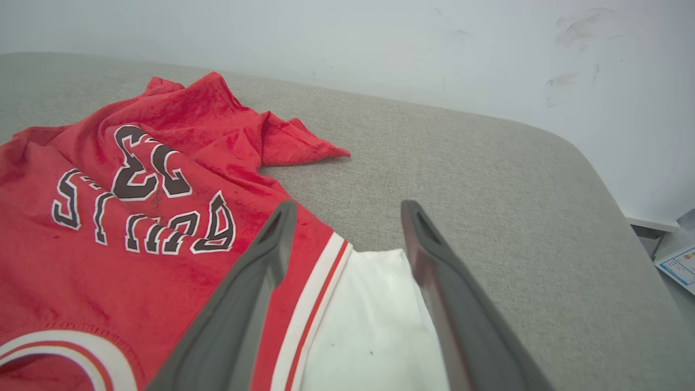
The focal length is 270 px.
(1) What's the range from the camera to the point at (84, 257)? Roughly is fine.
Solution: 20 centimeters.
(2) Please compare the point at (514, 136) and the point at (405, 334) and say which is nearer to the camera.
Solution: The point at (405, 334).
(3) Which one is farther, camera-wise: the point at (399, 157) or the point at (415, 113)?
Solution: The point at (415, 113).
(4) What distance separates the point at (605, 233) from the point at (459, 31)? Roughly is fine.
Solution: 39 centimeters.
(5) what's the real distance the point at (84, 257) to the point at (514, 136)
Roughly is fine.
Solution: 50 centimeters.
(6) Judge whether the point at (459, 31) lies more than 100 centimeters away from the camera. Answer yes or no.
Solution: No.
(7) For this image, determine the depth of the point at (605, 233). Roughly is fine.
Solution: 27 centimeters.
